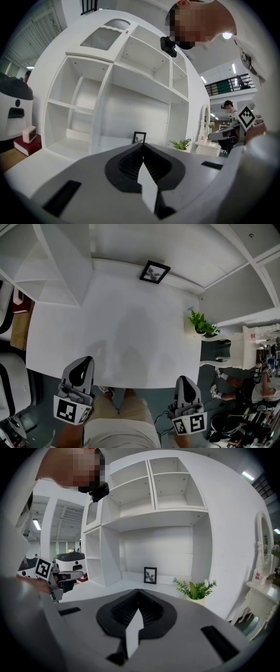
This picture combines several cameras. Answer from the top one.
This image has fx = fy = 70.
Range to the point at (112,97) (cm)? roughly 55 centimeters
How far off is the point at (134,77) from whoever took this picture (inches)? roughly 15 inches
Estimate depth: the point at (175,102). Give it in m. roughly 0.65 meters
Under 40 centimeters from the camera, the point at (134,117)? nope
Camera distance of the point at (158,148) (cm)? roughly 9 centimeters
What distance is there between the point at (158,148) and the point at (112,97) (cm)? roughly 57 centimeters
